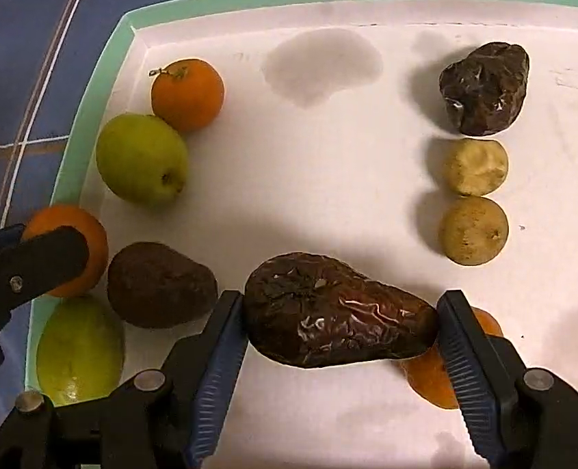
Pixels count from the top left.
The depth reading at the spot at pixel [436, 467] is 5 inches.
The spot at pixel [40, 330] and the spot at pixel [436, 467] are 7 inches apart.
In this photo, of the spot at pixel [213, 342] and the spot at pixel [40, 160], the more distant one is the spot at pixel [40, 160].
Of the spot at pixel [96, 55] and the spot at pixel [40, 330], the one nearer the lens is the spot at pixel [40, 330].
